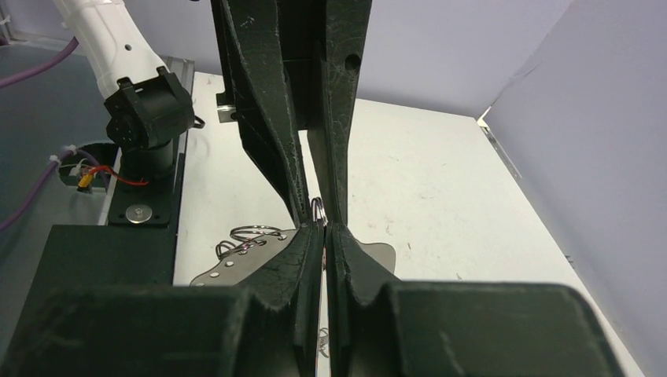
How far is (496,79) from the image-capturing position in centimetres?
85.2

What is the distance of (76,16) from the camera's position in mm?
348

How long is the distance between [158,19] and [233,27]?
1.928ft

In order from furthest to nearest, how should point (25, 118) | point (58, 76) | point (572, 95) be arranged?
point (572, 95), point (58, 76), point (25, 118)

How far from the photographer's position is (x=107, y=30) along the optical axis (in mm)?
354

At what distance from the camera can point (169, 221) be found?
44.2 centimetres

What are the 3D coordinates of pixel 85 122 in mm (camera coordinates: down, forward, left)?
(-98, 503, 366)

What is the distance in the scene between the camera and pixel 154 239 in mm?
421

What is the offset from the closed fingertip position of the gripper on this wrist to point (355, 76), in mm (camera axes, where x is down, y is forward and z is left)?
(-69, 7, -14)

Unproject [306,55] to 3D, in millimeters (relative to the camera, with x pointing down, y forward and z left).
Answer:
(-63, 162, 12)

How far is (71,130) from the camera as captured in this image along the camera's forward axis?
484mm

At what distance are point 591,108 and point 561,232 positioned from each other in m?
0.260

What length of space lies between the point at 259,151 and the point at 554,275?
2.145ft

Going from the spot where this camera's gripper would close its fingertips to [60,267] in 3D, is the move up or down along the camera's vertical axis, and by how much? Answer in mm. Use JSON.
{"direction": "down", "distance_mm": 68}

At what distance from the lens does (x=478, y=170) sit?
0.766 meters

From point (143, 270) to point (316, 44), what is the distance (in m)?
0.358

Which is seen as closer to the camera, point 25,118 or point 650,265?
point 25,118

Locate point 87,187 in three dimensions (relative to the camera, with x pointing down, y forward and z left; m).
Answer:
(-0.001, 0.436, 0.314)

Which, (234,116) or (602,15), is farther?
(602,15)

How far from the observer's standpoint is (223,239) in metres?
0.455

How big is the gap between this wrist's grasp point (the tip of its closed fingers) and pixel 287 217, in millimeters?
370

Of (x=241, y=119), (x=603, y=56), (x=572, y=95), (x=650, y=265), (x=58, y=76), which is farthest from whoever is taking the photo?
(x=572, y=95)

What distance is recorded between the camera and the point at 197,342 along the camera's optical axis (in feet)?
0.099

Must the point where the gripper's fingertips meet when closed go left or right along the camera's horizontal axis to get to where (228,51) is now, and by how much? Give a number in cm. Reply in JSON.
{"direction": "left", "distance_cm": 4.4}

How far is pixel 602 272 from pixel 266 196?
65.2 cm

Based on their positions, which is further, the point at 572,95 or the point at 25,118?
the point at 572,95

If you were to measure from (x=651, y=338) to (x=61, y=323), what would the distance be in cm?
82.3
